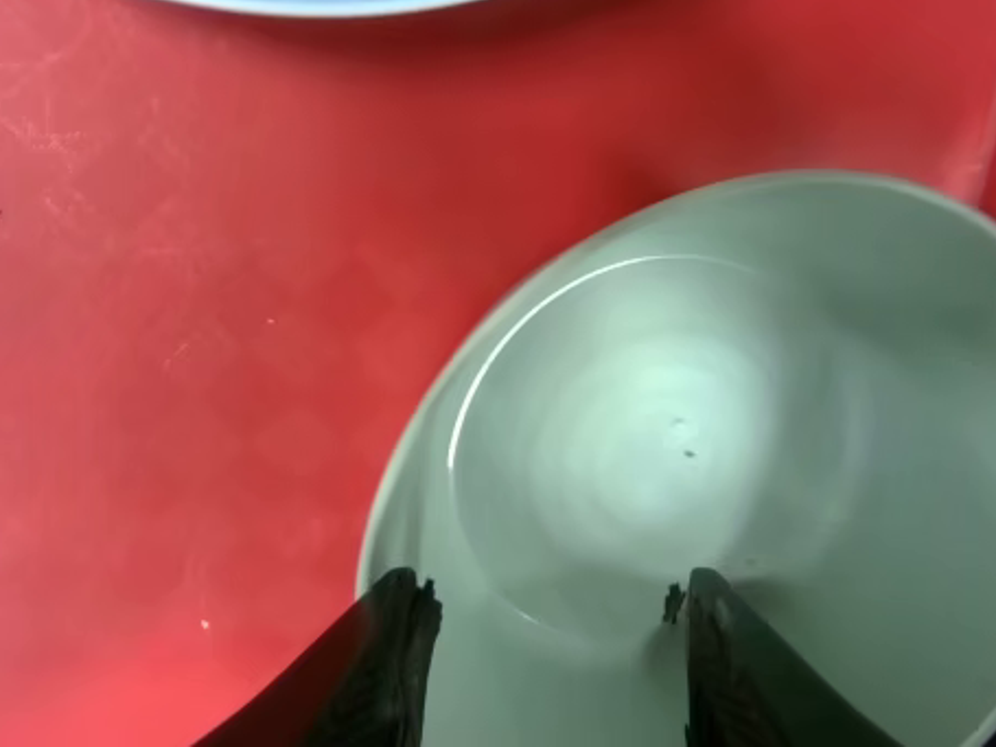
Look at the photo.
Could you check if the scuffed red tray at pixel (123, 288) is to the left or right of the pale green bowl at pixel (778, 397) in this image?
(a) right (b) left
b
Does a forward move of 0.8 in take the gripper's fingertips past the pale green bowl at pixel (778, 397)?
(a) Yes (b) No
b
